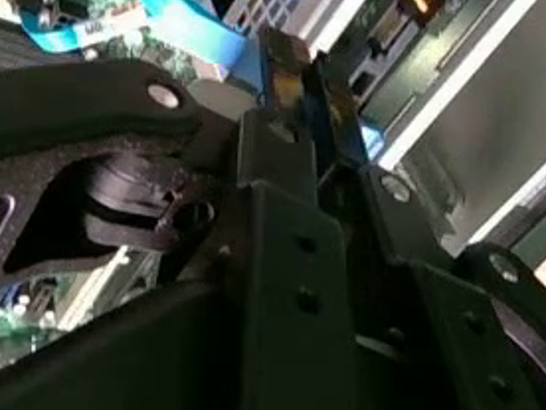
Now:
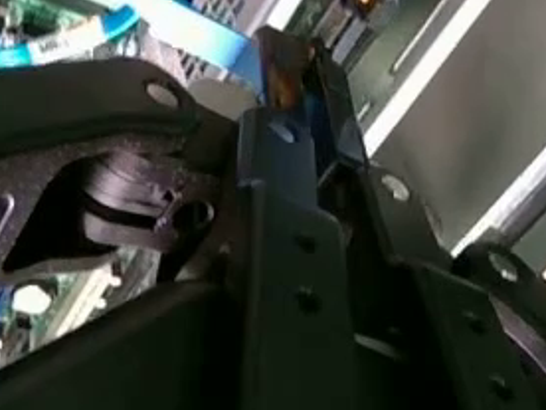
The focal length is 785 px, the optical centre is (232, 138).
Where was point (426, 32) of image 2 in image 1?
[472, 34]
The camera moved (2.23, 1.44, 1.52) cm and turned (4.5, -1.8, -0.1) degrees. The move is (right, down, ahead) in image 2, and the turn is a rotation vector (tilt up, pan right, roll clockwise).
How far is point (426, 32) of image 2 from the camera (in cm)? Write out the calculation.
In image 1: (472, 34)
Lens distortion: small
Without the rotation = (472, 34) rotated by (-4.5, 1.8, 0.1) degrees = (498, 96)
Disparity in x = 498 − 426 = 72 px
Pixels from centre = 498 − 232 = 266 px
Depth = (focal length × move right − pixels from centre × move ahead) / disparity = (785 × 2.23 − 266 × 1.52) / 72 = (1750.55 − 404.32) / 72 = 1346.23 / 72 = 18.7 cm
